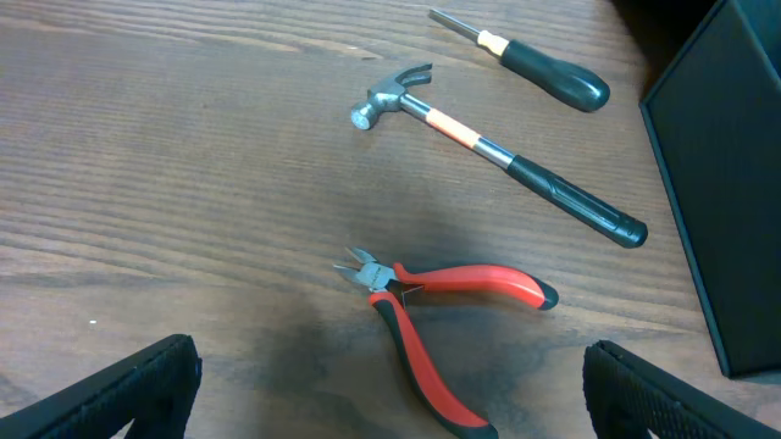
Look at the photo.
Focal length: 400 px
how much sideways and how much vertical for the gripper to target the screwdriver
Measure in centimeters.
Jog 11.5 cm to the right and 3.9 cm up.
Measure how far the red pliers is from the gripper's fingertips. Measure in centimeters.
The fingertips are 11.0 cm from the red pliers.
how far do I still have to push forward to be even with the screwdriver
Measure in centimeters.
That'd be 20.0 cm.
